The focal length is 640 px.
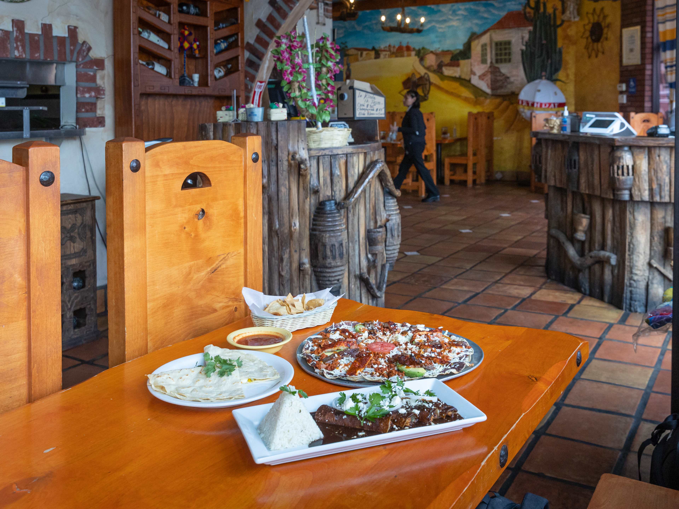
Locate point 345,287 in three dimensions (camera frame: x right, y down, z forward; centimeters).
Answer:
(3, 18, 338)

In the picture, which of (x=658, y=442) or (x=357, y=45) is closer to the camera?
(x=658, y=442)

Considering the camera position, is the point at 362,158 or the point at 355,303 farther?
the point at 362,158

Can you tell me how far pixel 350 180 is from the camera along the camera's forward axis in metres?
3.29

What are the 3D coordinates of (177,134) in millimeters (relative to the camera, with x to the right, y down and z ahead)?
(-1212, -898, 4785)

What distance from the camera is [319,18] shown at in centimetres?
696

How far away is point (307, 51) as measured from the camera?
3.28m

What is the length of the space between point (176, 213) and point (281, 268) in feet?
5.56

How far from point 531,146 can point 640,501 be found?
1063 centimetres

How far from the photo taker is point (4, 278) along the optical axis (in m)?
1.13

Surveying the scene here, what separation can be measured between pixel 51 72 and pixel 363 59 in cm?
983

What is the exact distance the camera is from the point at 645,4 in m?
8.65

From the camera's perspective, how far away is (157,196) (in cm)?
141

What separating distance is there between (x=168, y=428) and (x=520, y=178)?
1114cm

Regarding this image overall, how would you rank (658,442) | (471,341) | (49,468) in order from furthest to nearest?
(658,442) > (471,341) > (49,468)

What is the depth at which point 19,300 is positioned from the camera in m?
1.16

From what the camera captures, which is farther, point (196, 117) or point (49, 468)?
point (196, 117)

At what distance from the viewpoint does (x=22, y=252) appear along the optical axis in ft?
3.78

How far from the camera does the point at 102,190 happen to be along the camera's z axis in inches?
159

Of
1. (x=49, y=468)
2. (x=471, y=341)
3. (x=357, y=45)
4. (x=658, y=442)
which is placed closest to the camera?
(x=49, y=468)

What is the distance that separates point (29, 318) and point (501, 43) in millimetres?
11494

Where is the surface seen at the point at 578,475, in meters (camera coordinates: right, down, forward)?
(0.83, 0.76, 2.22)

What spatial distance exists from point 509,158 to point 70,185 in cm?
914
